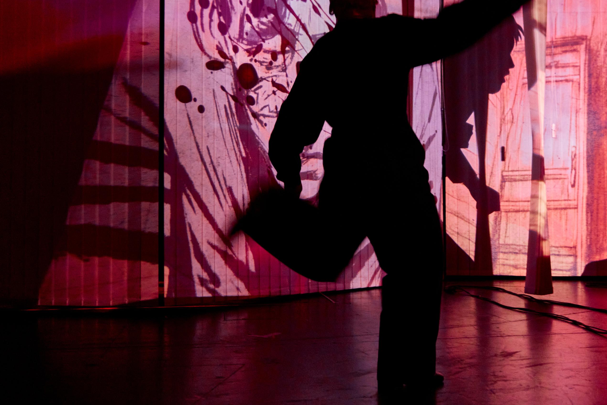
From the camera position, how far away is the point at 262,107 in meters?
3.83

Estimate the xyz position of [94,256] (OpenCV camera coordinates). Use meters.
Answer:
(-1.19, 0.30, 3.47)

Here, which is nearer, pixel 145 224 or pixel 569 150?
pixel 145 224

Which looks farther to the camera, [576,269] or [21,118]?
[576,269]

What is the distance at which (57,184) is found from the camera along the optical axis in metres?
3.48

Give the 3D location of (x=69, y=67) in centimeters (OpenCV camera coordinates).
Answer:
(-134, -78, 347)

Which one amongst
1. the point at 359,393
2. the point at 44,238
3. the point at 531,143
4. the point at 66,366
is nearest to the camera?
the point at 359,393

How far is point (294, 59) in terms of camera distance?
3964 millimetres

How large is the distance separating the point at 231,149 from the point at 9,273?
1429mm

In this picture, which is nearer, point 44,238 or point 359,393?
point 359,393

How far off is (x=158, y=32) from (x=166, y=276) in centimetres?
144

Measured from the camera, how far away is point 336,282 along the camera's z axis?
4225 millimetres

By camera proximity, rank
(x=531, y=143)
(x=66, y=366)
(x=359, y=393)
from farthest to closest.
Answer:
(x=531, y=143), (x=66, y=366), (x=359, y=393)

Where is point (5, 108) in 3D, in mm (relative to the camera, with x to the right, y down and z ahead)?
(-1693, -537, 3477)

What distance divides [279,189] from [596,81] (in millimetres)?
3898

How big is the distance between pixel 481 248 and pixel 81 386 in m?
3.59

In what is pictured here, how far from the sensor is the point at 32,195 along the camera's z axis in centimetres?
348

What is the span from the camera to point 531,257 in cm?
395

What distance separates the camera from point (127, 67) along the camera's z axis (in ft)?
11.5

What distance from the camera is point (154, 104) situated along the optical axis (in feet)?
11.5

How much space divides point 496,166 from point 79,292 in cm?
321

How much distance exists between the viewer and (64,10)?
348cm

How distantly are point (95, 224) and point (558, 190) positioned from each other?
3456 millimetres
